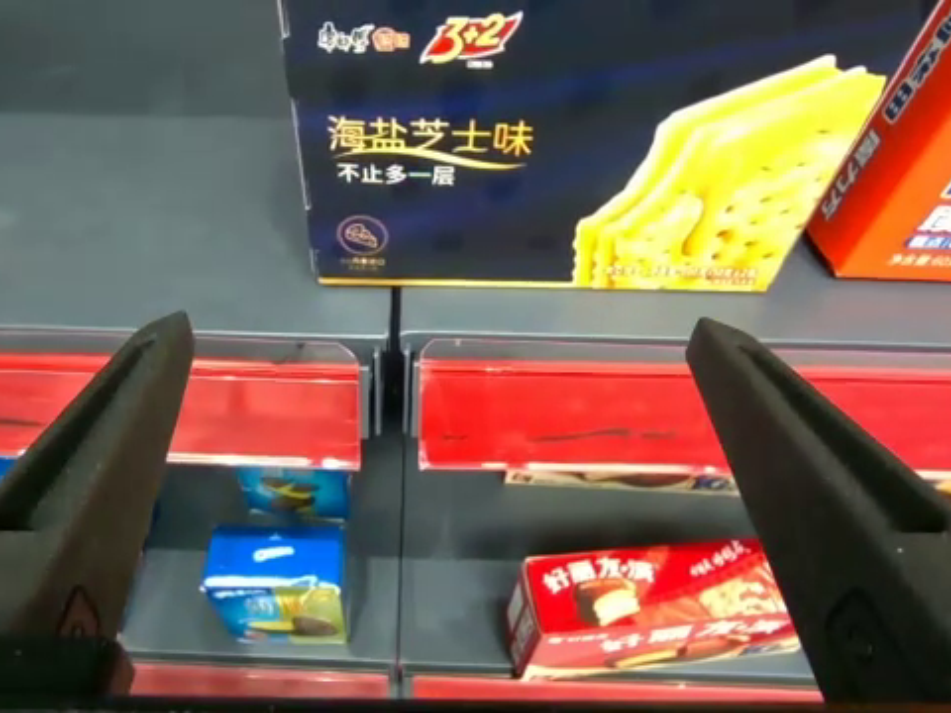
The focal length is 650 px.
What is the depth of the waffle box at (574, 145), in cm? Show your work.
Actual size: about 15.6 cm
Edge pixels: (300, 145), (850, 145)
Size in pixels = 850 - 300 = 550 px
Distance = focal length * actual size / size in pixels = 650 * 15.6 / 550 = 18.4 cm
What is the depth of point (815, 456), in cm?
8.8
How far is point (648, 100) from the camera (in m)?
0.173
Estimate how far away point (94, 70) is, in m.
0.319
